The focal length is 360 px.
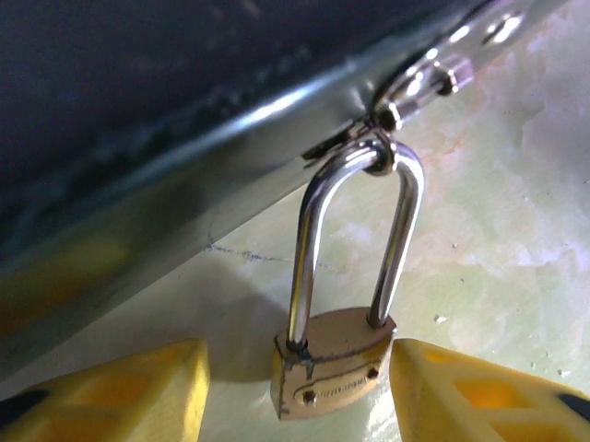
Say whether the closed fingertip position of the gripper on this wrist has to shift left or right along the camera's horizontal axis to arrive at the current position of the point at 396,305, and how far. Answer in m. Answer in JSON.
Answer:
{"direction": "right", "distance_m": 0.032}

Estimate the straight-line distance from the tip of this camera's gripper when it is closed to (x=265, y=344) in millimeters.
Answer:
12

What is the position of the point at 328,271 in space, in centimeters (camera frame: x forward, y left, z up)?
(11.2, -1.0, -1.6)

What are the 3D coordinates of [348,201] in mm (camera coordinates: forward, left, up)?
(119, -18, 6)

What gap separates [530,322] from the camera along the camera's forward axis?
0.427ft

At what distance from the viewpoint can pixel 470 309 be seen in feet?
0.407

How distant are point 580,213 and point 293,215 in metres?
0.125

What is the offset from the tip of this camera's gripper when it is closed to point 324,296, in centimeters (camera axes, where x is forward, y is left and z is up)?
(1.5, -0.8, 0.7)

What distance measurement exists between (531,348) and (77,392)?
140 millimetres

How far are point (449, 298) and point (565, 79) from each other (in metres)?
0.125

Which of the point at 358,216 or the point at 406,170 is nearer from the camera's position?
the point at 406,170

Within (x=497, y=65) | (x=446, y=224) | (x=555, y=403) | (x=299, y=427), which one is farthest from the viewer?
(x=497, y=65)

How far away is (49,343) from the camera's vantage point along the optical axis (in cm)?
7.9

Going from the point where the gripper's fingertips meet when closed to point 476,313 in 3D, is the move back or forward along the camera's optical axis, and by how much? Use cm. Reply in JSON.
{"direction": "forward", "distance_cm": 2.9}

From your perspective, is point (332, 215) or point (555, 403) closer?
point (555, 403)

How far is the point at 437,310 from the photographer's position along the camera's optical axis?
120mm

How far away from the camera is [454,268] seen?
126 millimetres

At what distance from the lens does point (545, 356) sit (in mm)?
129

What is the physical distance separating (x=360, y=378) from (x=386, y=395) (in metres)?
0.028

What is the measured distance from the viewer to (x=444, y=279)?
4.87 inches

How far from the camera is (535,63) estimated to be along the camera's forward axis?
16.2 cm

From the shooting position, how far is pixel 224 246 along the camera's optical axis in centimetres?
10.4

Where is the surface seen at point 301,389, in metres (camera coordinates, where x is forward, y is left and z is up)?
(0.084, -0.002, -0.039)

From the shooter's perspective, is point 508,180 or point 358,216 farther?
point 508,180

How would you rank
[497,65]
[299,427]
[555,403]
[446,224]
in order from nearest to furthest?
[555,403] → [299,427] → [446,224] → [497,65]

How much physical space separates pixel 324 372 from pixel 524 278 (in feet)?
0.313
